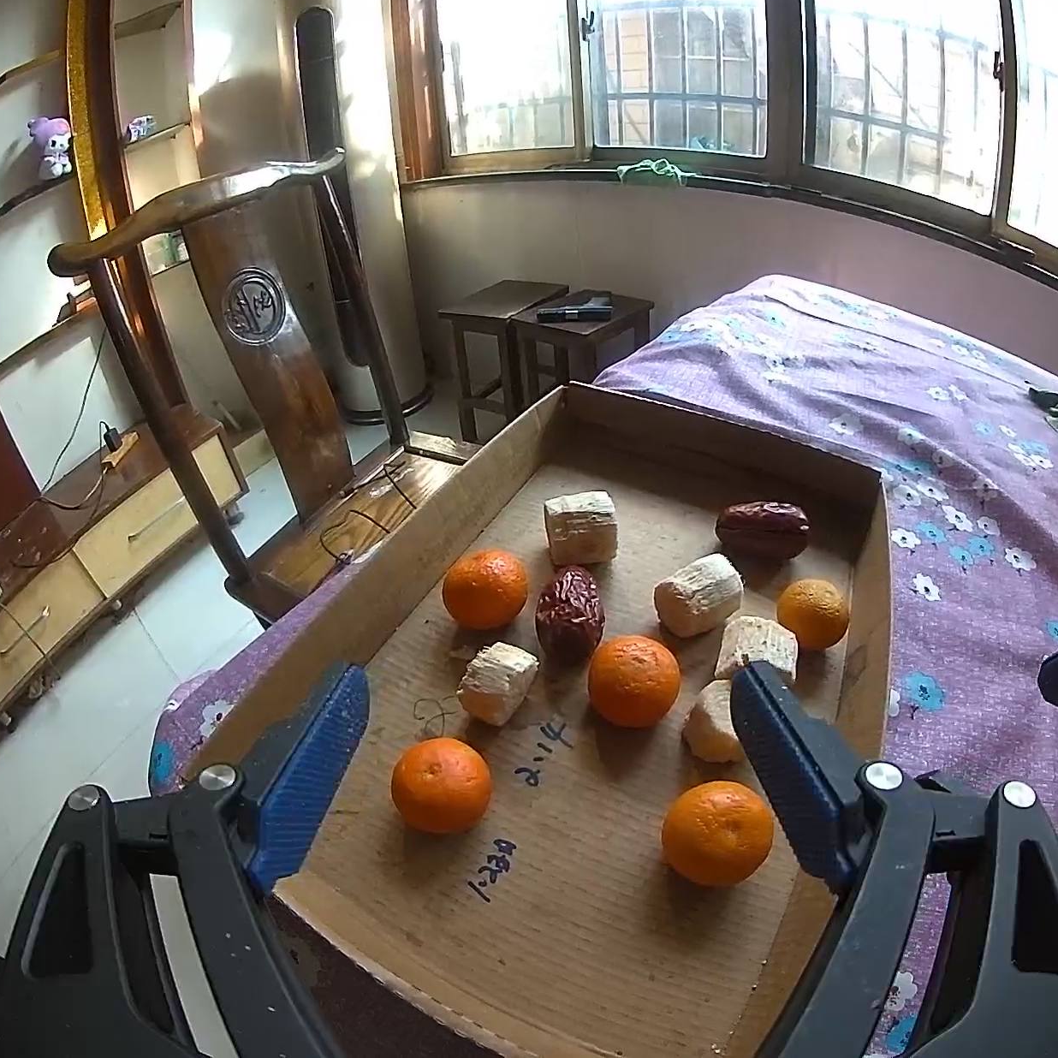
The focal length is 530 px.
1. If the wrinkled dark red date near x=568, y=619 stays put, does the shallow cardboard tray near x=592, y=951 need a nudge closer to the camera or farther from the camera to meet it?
farther
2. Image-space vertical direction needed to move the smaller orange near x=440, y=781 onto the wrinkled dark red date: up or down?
up
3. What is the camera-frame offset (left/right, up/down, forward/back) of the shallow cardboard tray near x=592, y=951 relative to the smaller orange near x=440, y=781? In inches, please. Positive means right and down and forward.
(1.9, 2.1, -0.9)
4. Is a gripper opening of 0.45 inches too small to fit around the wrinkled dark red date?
yes
